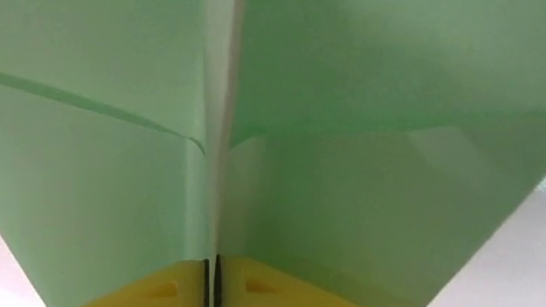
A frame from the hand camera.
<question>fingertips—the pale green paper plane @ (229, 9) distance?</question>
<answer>About 61 millimeters.</answer>
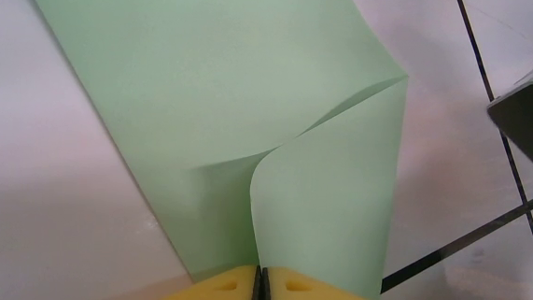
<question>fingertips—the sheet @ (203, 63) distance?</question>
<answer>About 61 millimeters.</answer>
